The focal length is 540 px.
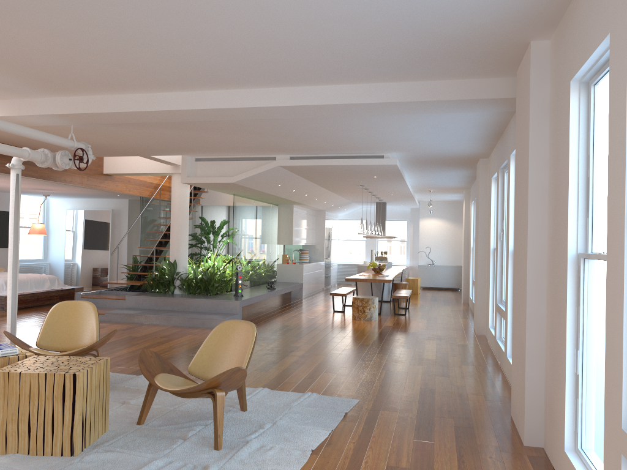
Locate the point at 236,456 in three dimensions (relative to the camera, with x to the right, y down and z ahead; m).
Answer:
(-0.48, 1.38, 3.38)

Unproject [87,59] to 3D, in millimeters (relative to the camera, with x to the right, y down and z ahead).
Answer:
(-1819, -1410, 4365)

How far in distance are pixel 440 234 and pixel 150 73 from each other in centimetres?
1342

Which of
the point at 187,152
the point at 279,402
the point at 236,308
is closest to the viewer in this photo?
the point at 279,402

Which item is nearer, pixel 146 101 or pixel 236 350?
pixel 236 350

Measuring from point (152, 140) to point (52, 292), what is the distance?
5194mm

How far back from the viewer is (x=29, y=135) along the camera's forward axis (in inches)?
217

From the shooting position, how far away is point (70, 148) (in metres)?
6.17

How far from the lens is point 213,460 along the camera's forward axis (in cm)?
336

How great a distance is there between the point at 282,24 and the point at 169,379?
257 centimetres

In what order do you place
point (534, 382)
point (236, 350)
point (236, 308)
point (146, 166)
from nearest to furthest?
1. point (534, 382)
2. point (236, 350)
3. point (236, 308)
4. point (146, 166)

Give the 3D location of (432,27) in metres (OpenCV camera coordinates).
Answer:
(0.78, -1.36, 3.56)

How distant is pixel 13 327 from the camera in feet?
19.8

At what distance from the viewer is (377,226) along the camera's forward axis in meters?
13.7

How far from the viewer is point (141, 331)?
7931 millimetres

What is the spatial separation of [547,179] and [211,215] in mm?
11552

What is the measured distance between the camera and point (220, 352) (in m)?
4.22

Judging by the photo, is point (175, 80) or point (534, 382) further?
point (175, 80)

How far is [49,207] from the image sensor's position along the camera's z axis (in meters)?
14.2

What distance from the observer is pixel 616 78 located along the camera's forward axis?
2.32 m

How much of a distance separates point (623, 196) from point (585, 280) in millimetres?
969

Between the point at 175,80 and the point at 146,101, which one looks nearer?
the point at 175,80

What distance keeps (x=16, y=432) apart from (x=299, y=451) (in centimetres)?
177
